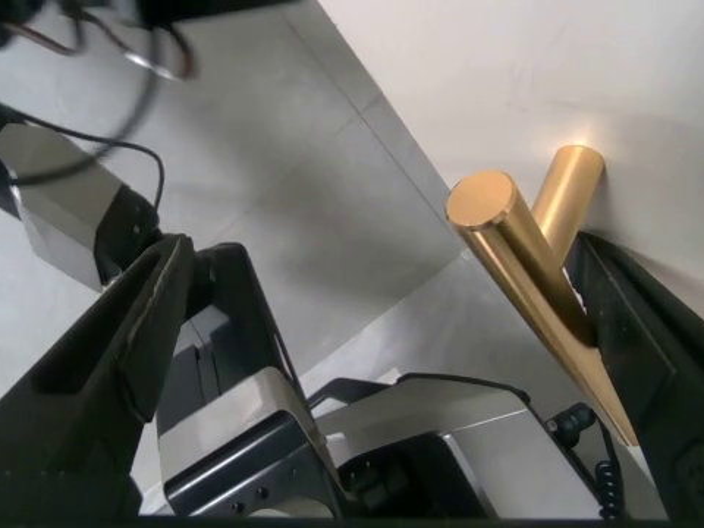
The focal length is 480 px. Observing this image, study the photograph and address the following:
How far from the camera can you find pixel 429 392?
0.78m

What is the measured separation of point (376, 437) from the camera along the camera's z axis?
0.74 m

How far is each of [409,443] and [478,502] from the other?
121mm

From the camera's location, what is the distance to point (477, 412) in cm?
73.6

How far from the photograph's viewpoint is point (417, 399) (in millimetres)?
773

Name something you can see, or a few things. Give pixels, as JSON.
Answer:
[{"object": "handle", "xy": [521, 251]}]

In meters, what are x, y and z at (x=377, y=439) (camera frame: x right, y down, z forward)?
(0.039, 0.267, 0.739)

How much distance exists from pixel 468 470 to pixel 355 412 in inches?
7.62

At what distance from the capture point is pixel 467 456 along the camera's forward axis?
0.72 m

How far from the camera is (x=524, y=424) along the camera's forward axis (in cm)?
69.1

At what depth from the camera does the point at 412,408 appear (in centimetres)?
76.1

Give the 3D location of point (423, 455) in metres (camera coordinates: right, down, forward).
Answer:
(0.105, 0.283, 0.717)

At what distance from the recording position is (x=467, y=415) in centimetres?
74.4
